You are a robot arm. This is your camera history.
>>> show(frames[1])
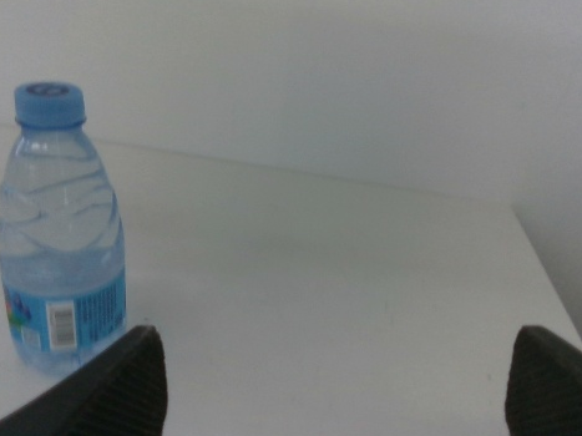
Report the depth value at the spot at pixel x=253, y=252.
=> Around 19.4 inches
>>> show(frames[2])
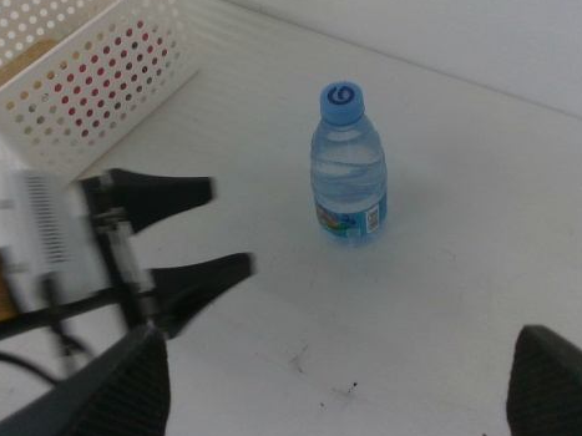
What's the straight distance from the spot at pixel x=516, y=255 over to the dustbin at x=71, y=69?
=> Around 17.5 inches
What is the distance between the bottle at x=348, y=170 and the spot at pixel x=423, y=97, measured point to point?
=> Around 9.3 inches
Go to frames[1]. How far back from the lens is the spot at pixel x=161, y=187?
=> Around 22.6 inches
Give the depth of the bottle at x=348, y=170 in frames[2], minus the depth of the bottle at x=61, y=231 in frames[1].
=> 5.9 inches
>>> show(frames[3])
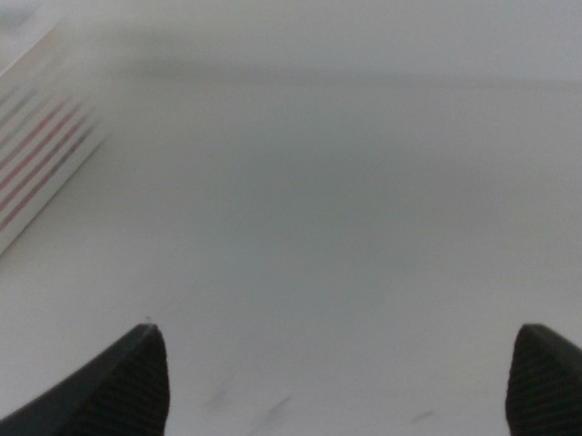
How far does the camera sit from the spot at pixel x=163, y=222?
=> Around 22.5 inches
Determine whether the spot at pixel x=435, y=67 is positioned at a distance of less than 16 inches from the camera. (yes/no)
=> No
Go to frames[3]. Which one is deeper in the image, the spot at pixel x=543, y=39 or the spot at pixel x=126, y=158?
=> The spot at pixel x=126, y=158
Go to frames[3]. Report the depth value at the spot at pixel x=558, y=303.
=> Around 16.1 inches
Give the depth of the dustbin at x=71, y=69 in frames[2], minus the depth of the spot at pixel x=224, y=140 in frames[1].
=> -4.3 inches
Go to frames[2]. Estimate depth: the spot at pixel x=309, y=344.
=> Around 18.6 inches
